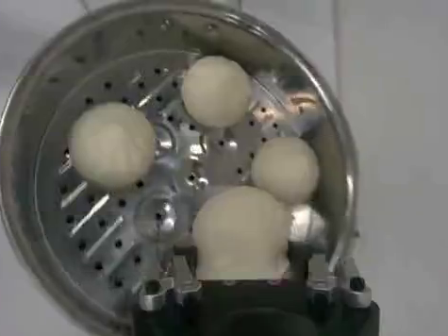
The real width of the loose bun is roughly 0.072 m.
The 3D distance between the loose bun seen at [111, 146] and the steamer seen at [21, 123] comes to 0.064 m.
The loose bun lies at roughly 0.258 m from the camera.
